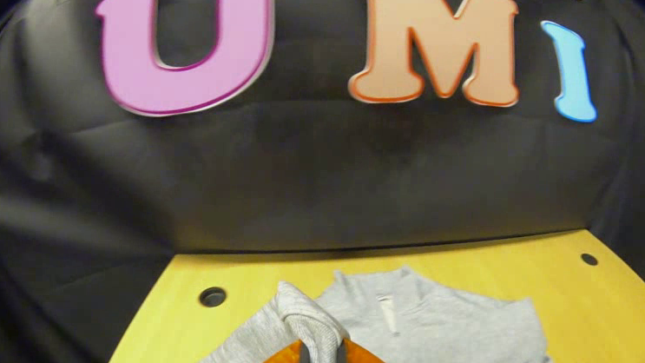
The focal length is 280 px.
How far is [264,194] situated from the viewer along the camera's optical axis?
444mm

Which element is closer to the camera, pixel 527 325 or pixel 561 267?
pixel 527 325

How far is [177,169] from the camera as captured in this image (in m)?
0.41

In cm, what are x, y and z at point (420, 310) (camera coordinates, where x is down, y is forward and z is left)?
(20.3, 33.5, -14.1)

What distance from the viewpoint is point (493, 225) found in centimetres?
50.6

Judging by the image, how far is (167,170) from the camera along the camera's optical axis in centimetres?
40.6

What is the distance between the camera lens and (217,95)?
0.36 metres

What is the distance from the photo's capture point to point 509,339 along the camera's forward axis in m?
0.25

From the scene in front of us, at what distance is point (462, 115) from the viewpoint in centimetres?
39.4

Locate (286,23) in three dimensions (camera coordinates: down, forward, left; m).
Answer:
(-0.251, 0.324, 0.050)

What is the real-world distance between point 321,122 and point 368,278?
0.29m

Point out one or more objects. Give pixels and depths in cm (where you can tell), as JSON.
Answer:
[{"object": "grey zip-neck sweatshirt", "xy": [457, 349], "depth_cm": 25.7}, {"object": "yellow wooden table", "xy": [605, 306]}]

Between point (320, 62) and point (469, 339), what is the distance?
1.524ft

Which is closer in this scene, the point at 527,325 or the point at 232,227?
the point at 527,325

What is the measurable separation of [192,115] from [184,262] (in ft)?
1.14

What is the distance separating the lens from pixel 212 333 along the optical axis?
13.28 inches

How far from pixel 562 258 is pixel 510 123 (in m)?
0.37
